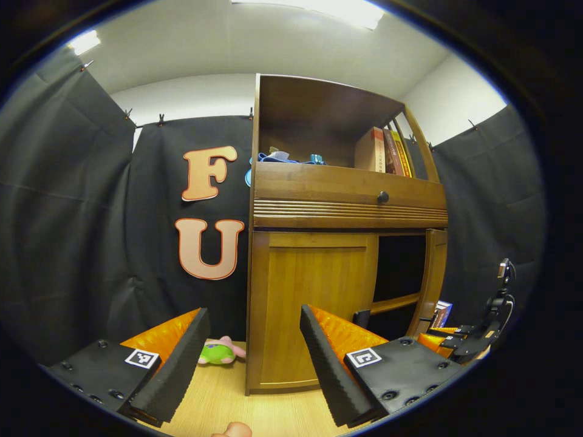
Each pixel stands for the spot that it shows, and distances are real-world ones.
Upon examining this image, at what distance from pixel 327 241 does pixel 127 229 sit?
0.888 meters

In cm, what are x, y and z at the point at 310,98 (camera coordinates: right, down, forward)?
(10.3, -54.3, 64.3)

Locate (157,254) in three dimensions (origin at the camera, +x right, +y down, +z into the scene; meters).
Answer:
(-0.642, 0.204, 0.764)

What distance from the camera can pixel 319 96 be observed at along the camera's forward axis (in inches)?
24.82

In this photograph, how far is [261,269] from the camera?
35.5 centimetres

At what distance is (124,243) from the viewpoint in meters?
0.648

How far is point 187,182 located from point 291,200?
679 millimetres

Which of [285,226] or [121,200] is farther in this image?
[121,200]

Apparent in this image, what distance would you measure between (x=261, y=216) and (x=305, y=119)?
2.184 ft

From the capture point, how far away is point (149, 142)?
82.7 centimetres

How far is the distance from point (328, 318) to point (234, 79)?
2157 mm

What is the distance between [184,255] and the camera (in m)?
0.767

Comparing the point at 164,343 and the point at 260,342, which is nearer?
the point at 164,343

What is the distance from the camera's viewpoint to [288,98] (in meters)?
0.647

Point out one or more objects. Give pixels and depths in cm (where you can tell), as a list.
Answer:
- dark round knob (382, 197): 40.3 cm
- pale wooden tabletop (220, 400)

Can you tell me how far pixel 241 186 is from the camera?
84.7cm

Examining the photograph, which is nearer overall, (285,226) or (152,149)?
(285,226)

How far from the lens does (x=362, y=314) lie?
1.212 ft
